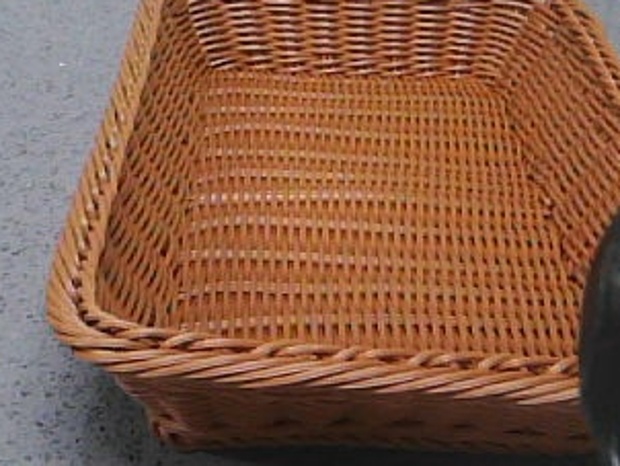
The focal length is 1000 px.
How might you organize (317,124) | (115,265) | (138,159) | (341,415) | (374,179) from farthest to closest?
(317,124)
(374,179)
(138,159)
(115,265)
(341,415)

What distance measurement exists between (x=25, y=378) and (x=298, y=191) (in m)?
0.158

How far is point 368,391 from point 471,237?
0.174m

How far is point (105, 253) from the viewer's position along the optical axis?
357 mm

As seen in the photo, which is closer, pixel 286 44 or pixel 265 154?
pixel 265 154

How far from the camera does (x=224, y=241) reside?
443mm

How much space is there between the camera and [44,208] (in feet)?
1.546

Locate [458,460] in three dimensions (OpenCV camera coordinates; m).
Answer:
(0.052, 0.078, 0.368)

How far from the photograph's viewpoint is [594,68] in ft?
1.626

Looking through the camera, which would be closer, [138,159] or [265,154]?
[138,159]

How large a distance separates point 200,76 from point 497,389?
0.310 m

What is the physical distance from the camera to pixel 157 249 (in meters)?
0.412

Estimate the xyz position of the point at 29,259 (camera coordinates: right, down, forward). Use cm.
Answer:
(-12.1, 1.1, 43.9)

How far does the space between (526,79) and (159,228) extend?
242mm

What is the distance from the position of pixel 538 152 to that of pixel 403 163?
68 mm

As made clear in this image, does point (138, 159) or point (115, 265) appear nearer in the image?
point (115, 265)

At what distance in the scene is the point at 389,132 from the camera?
537 millimetres

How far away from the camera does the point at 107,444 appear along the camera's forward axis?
36.1 cm

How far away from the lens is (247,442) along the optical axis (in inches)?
14.06

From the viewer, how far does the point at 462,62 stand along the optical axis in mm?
593

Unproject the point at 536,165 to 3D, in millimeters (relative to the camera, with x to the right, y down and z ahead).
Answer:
(114, -34, 507)

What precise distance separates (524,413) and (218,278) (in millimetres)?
144

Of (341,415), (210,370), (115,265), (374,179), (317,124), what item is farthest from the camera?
(317,124)
